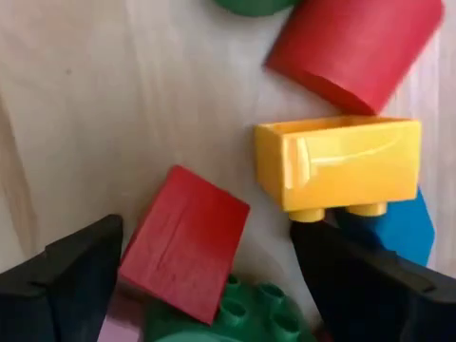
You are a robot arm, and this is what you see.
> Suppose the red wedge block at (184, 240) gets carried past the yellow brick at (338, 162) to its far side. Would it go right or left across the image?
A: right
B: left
A
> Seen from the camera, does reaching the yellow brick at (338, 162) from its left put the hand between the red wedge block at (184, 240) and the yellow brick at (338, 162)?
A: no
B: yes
B
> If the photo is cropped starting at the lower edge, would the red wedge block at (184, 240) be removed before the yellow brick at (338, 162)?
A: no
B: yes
B
